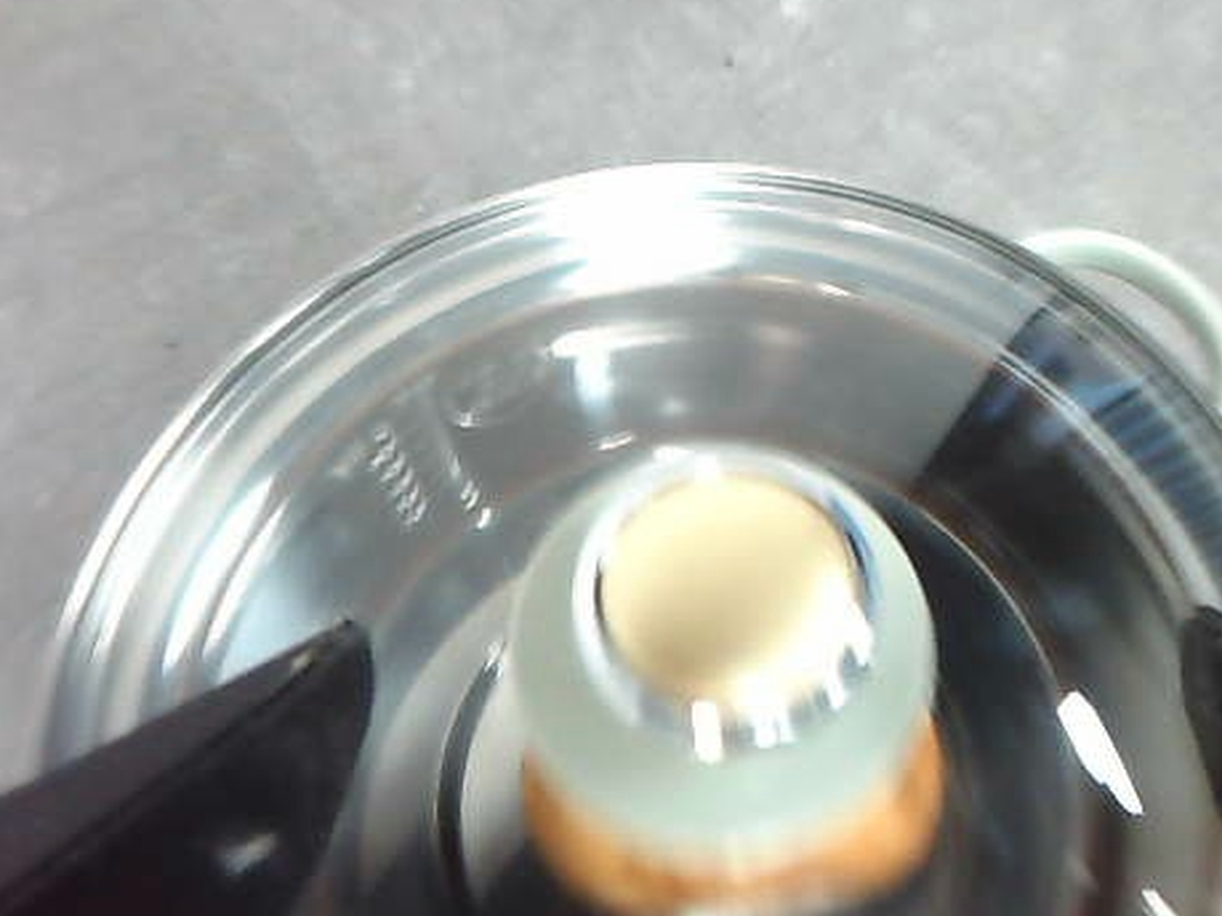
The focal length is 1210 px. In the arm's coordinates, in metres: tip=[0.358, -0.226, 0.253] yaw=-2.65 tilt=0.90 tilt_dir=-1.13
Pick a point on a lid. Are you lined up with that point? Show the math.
Lid: at (382, 467)
Spot straight below the gripper: (760, 778)
Gap right in the image ≈ -0.086 m
Gap up in the image ≈ 0.090 m
Image right, in the arm's axes = (cos(yaw), sin(yaw)) = (cos(-2.65), sin(-2.65)) = (-0.882, -0.472)
Image up, in the arm's axes = (-sin(yaw), cos(yaw)) = (0.472, -0.882)
Move = gap right · image right + gap up · image up = -0.086 · (-0.882, -0.472) + 0.090 · (0.472, -0.882) = (0.118, -0.039) m
Target = tip + move = (0.358, -0.226) + (0.118, -0.039) = (0.476, -0.265) m
Length of the move = √(0.118² + (-0.039)²) = 0.124 m
Lined up (within 0.02 m)? 0.124 ≥ 0.02, so no
